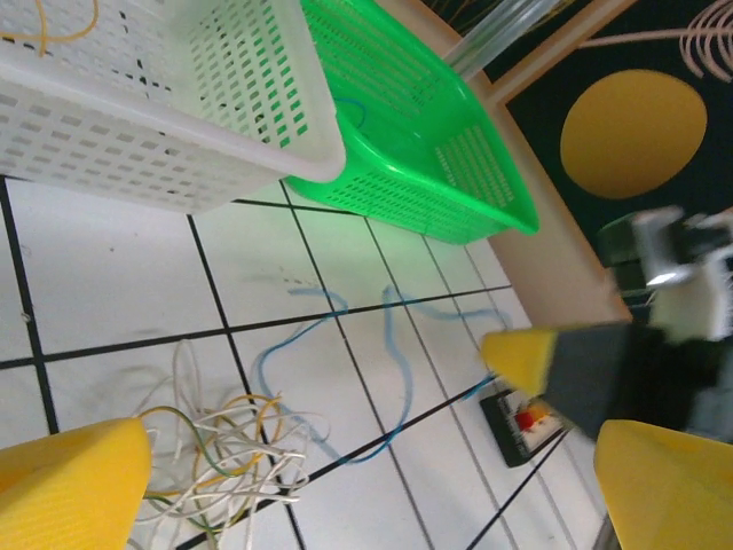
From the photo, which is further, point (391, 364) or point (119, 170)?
point (391, 364)

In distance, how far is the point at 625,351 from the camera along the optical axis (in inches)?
8.46

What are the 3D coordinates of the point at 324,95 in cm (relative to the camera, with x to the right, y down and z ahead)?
(-2.5, -11.5, 28.6)

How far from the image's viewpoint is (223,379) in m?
0.26

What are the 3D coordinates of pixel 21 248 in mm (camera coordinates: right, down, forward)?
(-166, -14, 217)

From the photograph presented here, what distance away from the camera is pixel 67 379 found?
205 mm

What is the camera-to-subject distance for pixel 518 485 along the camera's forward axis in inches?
16.84

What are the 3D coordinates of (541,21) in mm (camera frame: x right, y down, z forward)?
(275, -398, 697)

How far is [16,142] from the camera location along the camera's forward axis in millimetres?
195

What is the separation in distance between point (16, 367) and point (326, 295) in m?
0.21

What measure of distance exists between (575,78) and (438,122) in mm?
224

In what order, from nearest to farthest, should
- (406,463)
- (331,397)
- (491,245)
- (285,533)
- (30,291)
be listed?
1. (30,291)
2. (285,533)
3. (331,397)
4. (406,463)
5. (491,245)

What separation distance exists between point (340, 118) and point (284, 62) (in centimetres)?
5.2

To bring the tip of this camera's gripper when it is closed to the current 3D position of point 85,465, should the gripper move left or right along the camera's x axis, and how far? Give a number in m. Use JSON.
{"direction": "left", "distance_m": 0.048}

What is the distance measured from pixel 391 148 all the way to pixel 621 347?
426mm

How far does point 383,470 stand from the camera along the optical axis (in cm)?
31.6

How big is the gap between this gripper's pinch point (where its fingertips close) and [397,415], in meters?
0.27

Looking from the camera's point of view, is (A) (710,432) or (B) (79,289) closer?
(A) (710,432)

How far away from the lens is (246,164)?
0.23 metres

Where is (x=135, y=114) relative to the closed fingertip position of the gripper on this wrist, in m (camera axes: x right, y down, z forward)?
(-0.087, -0.095, 0.074)

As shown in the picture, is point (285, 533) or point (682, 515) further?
point (285, 533)

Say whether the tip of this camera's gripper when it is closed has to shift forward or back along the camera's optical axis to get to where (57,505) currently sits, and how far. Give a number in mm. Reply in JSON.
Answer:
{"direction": "back", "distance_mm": 26}

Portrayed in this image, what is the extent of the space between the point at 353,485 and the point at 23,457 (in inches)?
9.72

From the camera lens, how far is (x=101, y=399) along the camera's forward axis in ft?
0.69

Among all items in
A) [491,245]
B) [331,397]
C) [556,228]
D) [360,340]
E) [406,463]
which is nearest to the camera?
[331,397]

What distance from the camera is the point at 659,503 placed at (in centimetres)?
7.6

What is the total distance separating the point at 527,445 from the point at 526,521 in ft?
0.22
